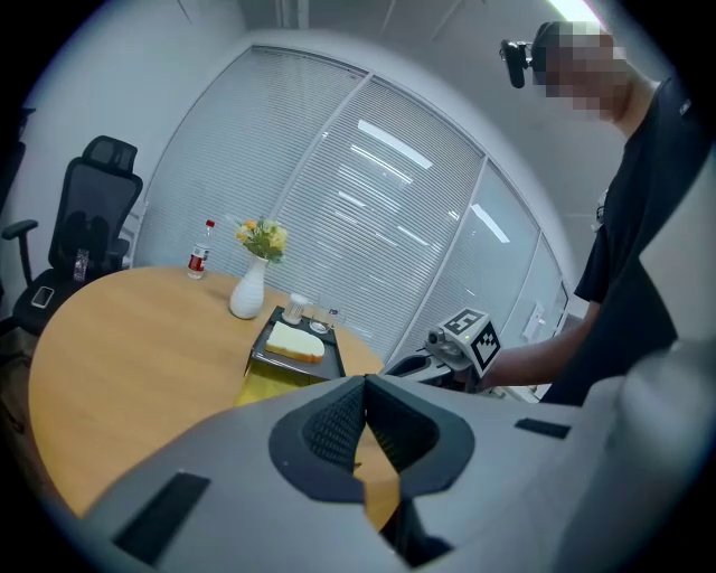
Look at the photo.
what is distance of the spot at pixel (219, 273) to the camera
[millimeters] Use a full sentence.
From the viewpoint of this photo, the spot at pixel (219, 273) is 685 millimeters away.
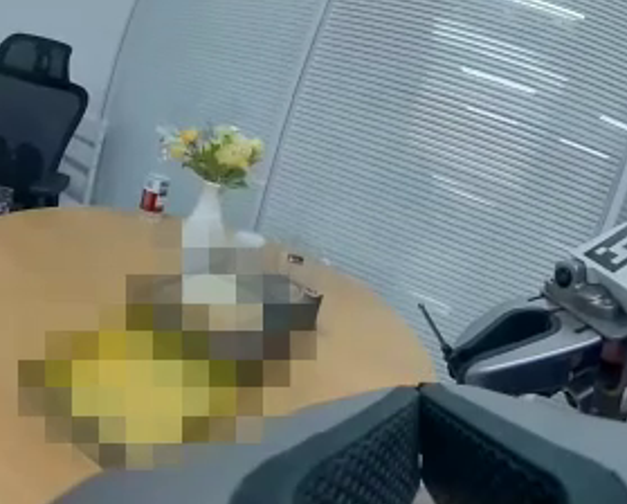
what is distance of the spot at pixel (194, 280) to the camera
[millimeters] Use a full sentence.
From the viewpoint of this photo, the spot at pixel (194, 280) is 580 millimeters away.
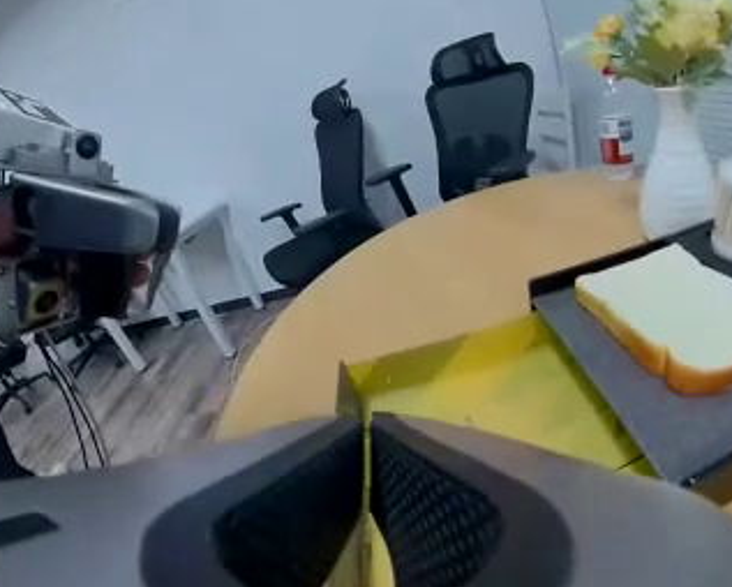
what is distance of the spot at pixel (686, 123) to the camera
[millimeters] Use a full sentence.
From the viewpoint of this photo, the spot at pixel (686, 123) is 280 millimeters away.
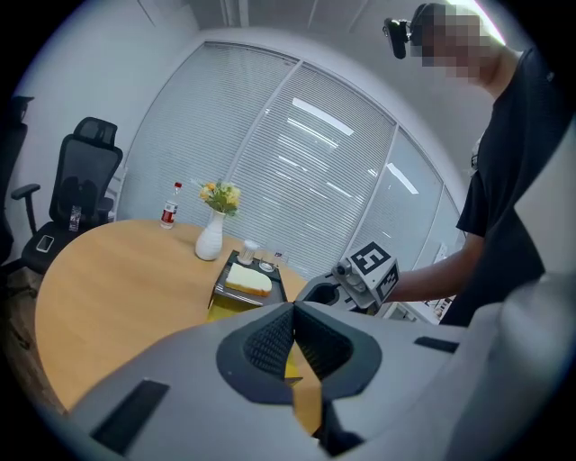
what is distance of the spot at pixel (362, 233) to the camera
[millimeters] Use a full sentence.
From the viewpoint of this photo, the spot at pixel (362, 233) is 1117 millimeters away.
